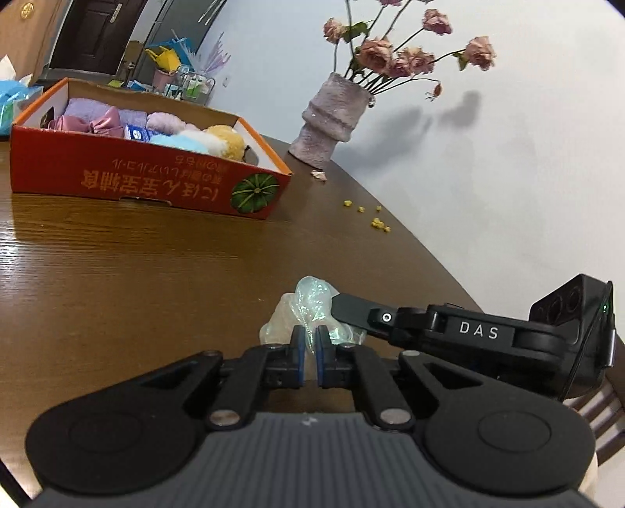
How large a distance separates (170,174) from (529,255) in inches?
26.53

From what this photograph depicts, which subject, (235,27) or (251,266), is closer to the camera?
(251,266)

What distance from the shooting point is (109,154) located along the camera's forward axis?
0.206 metres

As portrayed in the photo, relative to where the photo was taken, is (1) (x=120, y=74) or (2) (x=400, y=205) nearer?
(2) (x=400, y=205)

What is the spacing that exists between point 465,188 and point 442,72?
35.2 cm

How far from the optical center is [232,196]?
12.57 inches

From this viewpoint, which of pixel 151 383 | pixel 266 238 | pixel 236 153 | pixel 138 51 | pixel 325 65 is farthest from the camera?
pixel 138 51

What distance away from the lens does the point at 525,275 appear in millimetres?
520

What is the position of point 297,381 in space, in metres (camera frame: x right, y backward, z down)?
(-0.005, -0.094, 0.041)

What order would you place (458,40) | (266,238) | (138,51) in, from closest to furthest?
1. (266,238)
2. (458,40)
3. (138,51)

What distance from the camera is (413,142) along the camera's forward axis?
0.720 metres

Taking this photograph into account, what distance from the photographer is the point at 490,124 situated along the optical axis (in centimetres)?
55.9

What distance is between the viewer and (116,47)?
101.54 inches

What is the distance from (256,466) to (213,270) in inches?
8.98

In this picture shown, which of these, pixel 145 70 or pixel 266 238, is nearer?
pixel 266 238

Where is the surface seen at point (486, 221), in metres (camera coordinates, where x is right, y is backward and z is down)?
(0.407, -0.588, -0.091)

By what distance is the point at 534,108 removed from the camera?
0.467m

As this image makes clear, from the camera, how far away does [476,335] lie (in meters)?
0.112

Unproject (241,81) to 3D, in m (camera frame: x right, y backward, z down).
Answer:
(-0.415, -1.448, -1.056)

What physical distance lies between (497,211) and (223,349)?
0.639 metres

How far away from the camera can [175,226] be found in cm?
27.1

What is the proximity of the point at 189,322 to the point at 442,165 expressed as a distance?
2.272ft

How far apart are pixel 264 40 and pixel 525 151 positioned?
1.506 metres
